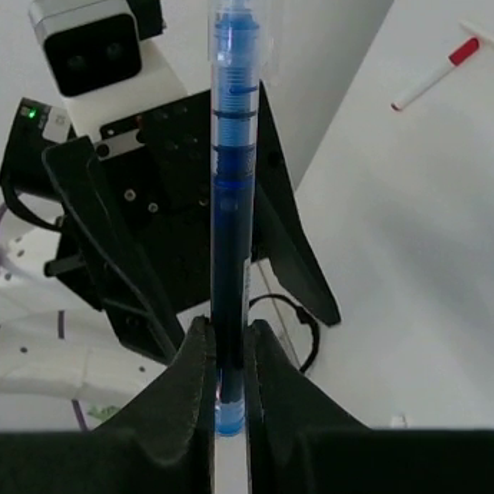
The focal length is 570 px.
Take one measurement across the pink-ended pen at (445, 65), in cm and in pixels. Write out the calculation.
True size ~ 12.2 cm
Edge pixels: (394, 107), (479, 39)
Apparent size = sqrt((479 - 394)**2 + (107 - 39)**2) = 109 px
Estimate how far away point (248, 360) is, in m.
0.118
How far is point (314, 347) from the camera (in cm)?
67.2
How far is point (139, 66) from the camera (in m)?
0.270
